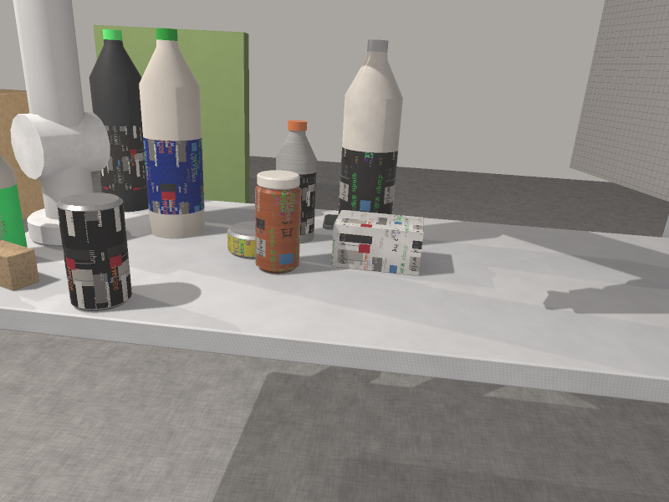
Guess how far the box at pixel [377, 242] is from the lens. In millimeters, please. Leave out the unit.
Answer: 703
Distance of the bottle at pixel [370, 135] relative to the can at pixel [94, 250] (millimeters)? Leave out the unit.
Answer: 406
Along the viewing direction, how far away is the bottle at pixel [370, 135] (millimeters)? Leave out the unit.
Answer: 739
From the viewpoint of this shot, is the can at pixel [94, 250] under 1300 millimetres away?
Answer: Yep.
